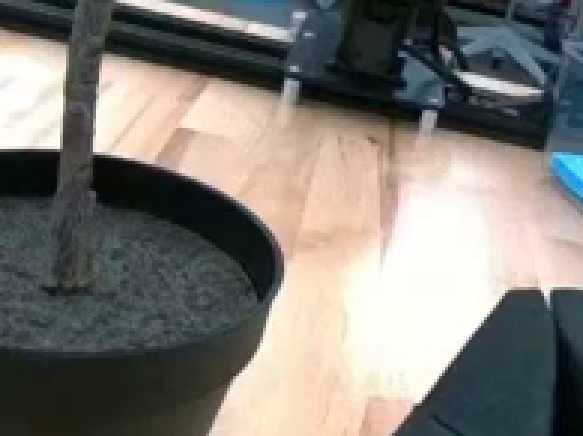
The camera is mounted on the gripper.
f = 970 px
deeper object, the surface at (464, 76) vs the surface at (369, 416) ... The surface at (464, 76)
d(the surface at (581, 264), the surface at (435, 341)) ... 159 millimeters
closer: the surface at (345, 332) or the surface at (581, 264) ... The surface at (345, 332)
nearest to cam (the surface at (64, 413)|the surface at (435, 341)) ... The surface at (64, 413)
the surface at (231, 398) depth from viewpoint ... 402 millimeters
